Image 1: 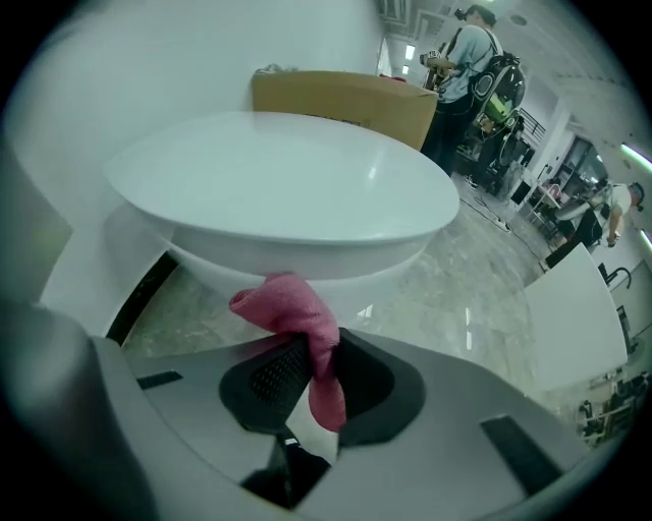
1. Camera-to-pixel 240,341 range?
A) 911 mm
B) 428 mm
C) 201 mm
B
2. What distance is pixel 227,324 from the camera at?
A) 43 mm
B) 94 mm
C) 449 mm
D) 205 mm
C
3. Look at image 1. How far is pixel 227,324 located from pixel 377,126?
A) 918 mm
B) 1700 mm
A
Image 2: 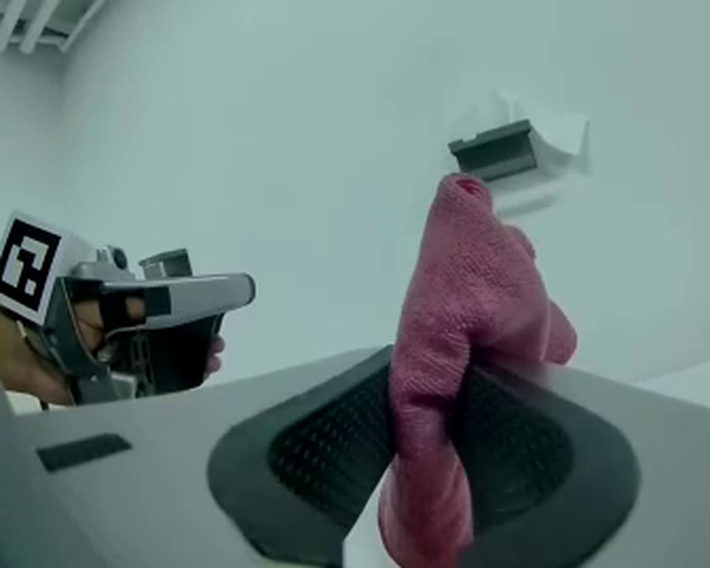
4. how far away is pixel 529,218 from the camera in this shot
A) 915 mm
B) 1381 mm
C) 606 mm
C
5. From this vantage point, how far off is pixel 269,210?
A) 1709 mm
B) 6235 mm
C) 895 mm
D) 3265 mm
C
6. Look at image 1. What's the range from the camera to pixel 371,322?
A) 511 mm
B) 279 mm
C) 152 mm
A
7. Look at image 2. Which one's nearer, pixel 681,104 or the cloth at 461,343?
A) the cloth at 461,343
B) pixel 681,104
A
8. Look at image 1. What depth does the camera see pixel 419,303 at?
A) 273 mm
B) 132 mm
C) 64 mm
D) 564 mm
D
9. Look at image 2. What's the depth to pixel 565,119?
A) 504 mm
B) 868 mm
A
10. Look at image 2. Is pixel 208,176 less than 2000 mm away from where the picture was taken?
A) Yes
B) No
A
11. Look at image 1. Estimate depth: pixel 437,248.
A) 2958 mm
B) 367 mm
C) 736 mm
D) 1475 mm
C
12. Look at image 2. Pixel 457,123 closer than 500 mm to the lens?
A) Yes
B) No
B
